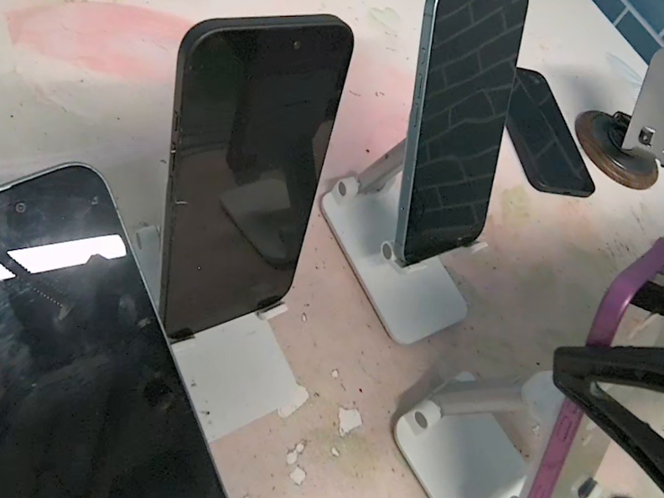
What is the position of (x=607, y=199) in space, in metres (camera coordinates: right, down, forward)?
(0.260, -0.045, 0.539)

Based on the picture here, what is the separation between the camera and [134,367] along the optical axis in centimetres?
19.3

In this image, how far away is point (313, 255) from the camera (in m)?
0.373

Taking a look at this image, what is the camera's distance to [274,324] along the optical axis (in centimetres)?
33.9

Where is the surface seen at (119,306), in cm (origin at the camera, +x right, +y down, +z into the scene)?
(-7.2, 1.7, 19.0)

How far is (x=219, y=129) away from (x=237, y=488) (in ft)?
0.561

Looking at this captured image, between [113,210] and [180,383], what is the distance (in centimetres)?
6.2

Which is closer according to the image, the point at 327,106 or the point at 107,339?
the point at 107,339

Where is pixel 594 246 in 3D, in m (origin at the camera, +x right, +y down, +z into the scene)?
(0.226, -0.003, 0.495)

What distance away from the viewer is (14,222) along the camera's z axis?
0.168 m

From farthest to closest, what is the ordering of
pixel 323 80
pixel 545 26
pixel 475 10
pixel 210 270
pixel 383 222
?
pixel 545 26
pixel 383 222
pixel 475 10
pixel 210 270
pixel 323 80

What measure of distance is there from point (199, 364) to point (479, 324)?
0.197 metres

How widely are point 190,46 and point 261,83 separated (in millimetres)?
33

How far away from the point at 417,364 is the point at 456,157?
0.125 metres

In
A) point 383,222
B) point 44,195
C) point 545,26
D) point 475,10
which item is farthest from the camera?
point 545,26

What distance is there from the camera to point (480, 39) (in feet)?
0.946

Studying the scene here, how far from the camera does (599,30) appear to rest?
731 millimetres

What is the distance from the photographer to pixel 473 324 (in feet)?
1.306

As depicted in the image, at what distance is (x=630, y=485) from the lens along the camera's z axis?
0.382m

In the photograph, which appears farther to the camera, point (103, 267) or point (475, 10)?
point (475, 10)

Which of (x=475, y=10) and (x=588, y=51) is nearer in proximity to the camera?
(x=475, y=10)

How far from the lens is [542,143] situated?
1.744 feet

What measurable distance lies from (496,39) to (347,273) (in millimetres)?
164
